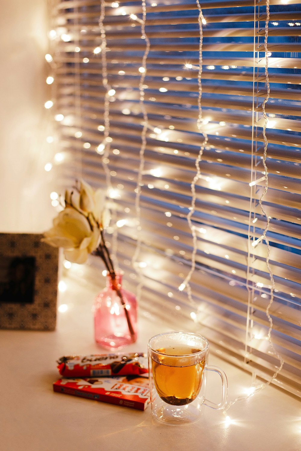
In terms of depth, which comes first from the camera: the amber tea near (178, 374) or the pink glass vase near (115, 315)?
That's the amber tea.
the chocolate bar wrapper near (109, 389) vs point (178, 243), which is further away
Point (178, 243) is further away.
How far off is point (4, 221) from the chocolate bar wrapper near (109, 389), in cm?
Around 43.1 centimetres, point to point.
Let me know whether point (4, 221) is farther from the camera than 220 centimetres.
no
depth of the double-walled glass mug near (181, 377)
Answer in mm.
920 millimetres or so.
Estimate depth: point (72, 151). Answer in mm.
It's about 1361 millimetres away.
